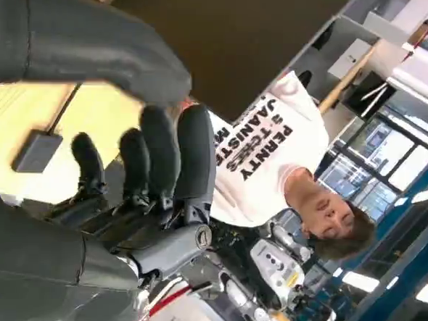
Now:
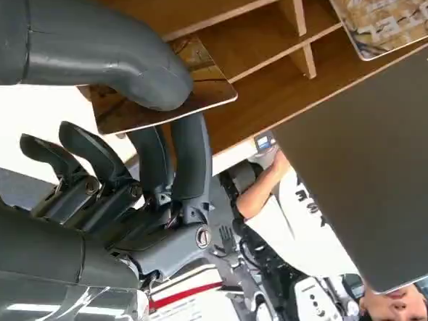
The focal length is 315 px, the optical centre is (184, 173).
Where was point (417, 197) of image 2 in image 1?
[241, 49]
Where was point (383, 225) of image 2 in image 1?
[225, 77]
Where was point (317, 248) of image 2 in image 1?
[247, 199]
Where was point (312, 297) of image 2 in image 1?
[268, 256]
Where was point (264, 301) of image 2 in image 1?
[229, 277]
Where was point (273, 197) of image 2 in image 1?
hidden
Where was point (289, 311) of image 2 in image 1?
[253, 278]
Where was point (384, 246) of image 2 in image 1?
[230, 89]
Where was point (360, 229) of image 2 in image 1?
[211, 86]
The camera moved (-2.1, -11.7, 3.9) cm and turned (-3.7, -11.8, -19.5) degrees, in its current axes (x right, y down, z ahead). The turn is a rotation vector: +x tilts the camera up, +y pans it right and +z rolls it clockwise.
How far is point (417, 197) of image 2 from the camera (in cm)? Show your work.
In image 1: (241, 49)
Lens distortion: small
Corrected for the turn = (241, 49) rotated by (3.7, 11.8, 19.5) degrees = (360, 55)
Parallax in y = 55 - 197 = -142 px
Pixels from centre = 55 - 173 = -118 px
Depth = (focal length × move down - pixels from centre × move ahead) / parallax = (315 × (-11.7) - (-118) × 3.9) / (-142) = (-3685.5 - (-460.2)) / (-142) = -3225.3 / (-142) = 22.7 cm
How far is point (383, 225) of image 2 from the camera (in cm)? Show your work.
In image 1: (225, 77)
Lens distortion: small
Corrected for the turn = (225, 77) rotated by (3.7, 11.8, 19.5) degrees = (331, 80)
Parallax in y = 80 - 225 = -145 px
Pixels from centre = 80 - 173 = -93 px
Depth = (focal length × move down - pixels from centre × move ahead) / parallax = (315 × (-11.7) - (-93) × 3.9) / (-145) = (-3685.5 - (-362.7)) / (-145) = -3322.8 / (-145) = 22.9 cm
